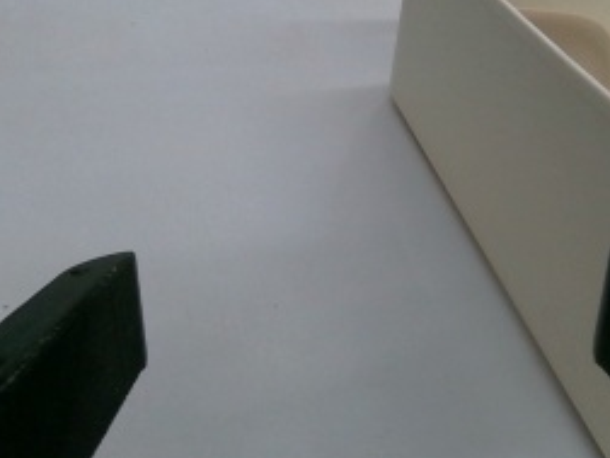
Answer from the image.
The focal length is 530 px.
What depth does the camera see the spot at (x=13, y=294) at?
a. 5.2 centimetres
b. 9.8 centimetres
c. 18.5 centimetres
c. 18.5 centimetres

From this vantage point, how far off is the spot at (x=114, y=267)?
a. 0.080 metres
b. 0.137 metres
a. 0.080 metres

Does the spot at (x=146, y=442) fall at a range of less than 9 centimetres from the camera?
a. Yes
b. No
b. No

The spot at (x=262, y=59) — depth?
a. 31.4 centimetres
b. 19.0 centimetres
a. 31.4 centimetres

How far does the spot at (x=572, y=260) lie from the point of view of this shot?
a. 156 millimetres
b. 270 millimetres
a. 156 millimetres

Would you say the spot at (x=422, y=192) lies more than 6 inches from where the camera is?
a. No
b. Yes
b. Yes

